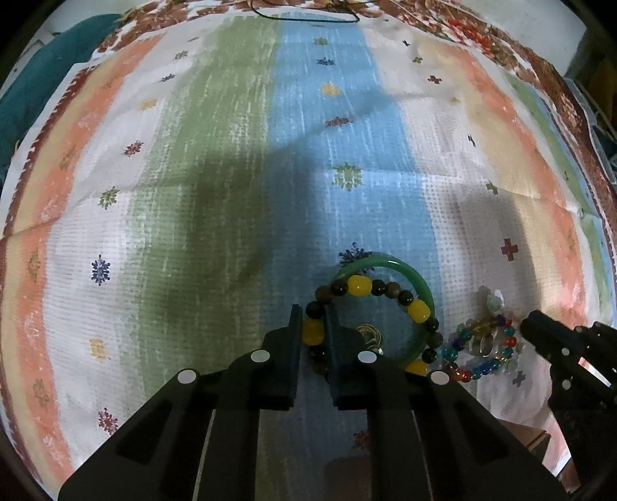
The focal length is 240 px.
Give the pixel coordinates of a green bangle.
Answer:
(422, 287)

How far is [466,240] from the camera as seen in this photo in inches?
5.97

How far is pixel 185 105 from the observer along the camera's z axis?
6.67 inches

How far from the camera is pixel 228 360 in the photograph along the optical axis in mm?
120

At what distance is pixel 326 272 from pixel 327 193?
52 mm

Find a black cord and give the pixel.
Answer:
[304,21]

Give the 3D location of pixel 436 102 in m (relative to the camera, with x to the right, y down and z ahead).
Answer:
(0.134, -0.164, 0.191)

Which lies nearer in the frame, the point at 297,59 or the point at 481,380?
the point at 481,380

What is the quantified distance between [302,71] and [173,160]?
0.515ft

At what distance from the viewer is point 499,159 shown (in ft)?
0.601

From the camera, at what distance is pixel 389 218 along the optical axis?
0.498 ft

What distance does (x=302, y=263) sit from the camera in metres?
0.141

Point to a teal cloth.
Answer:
(50, 73)

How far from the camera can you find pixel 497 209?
16.2 centimetres

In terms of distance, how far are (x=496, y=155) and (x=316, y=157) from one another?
203 millimetres

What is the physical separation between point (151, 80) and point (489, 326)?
1.403 feet

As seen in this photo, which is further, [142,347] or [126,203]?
[126,203]

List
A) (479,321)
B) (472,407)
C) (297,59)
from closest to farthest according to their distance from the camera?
(472,407) → (479,321) → (297,59)

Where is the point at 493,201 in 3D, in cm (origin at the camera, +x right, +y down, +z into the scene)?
(16.1, -4.8, 16.4)

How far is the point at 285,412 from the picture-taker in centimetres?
11.5
